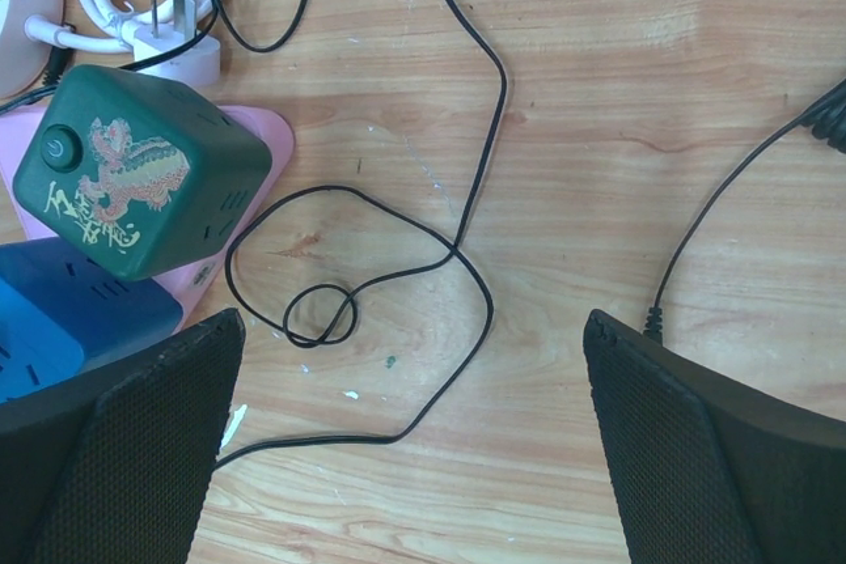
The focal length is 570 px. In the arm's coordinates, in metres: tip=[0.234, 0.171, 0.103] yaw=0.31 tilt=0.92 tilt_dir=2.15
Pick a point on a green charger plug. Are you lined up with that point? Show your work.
Green charger plug: pixel (144, 169)
Where the gripper would land, going straight down: (490, 299)
Offset right in the image ≈ -0.092 m
Offset up in the image ≈ 0.044 m
Image right, in the arm's axes = (cos(yaw), sin(yaw)) = (cos(0.31), sin(0.31)) = (0.952, 0.305)
Image up, in the arm's axes = (-sin(yaw), cos(yaw)) = (-0.305, 0.952)
Move = offset right · image right + offset up · image up = -0.092 · (0.952, 0.305) + 0.044 · (-0.305, 0.952) = (-0.101, 0.014) m
New position = tip + move = (0.234, 0.171) + (-0.101, 0.014) = (0.133, 0.185) m
Distance to move = √((-0.101)² + 0.014²) = 0.102 m
Lined up (within 0.02 m)? 0.102 ≥ 0.02, so no
